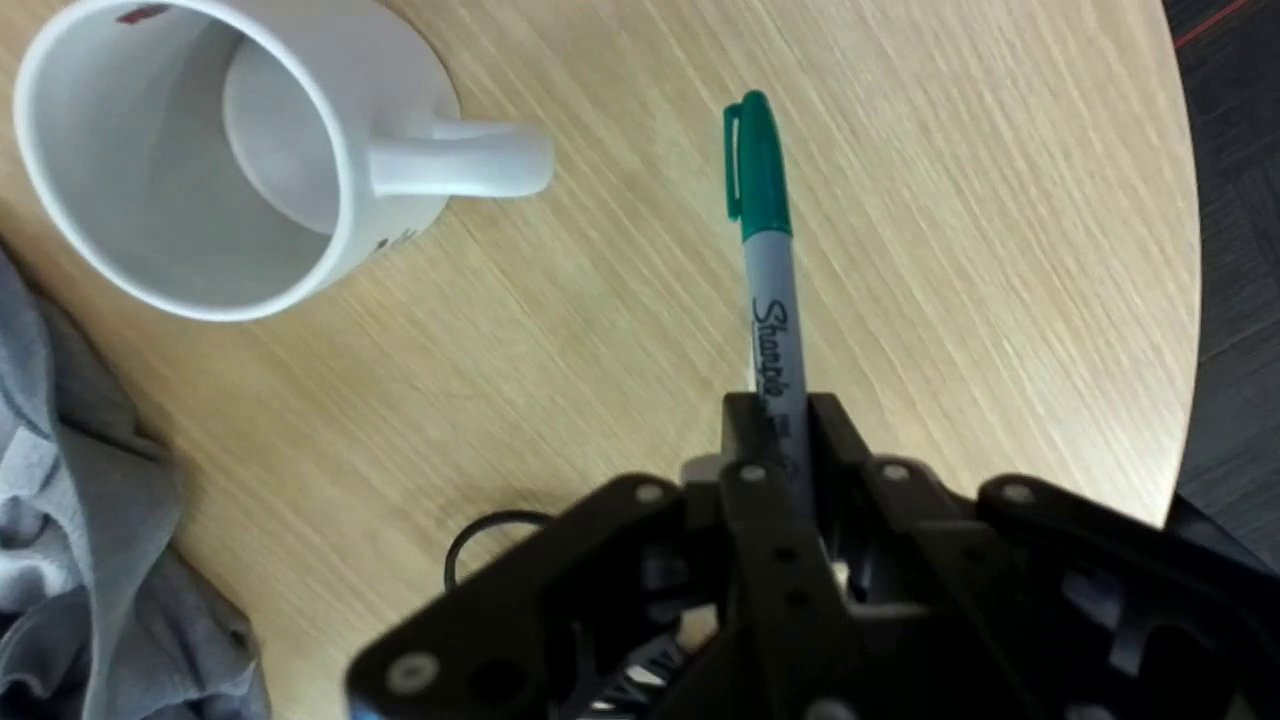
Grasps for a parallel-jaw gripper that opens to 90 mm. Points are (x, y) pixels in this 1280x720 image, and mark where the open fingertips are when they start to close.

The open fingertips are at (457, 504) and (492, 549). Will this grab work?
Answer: Yes

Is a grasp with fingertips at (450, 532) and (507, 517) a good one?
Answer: No

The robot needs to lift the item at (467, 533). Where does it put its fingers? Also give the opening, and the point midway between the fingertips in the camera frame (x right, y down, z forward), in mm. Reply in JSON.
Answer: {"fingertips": [[459, 503], [497, 546]], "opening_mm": 30, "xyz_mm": [-82, 80, 360]}

